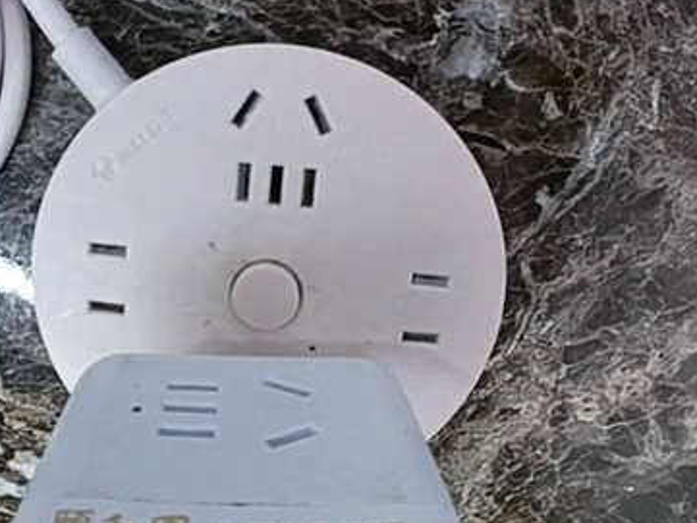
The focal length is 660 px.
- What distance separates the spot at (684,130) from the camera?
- 16 cm.
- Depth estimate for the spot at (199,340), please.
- 13 cm.
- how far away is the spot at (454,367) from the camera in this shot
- 14 cm.
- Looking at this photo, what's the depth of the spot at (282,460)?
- 8 cm.
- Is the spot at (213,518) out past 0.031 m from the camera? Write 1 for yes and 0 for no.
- 1
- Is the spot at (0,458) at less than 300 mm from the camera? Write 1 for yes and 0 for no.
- 1
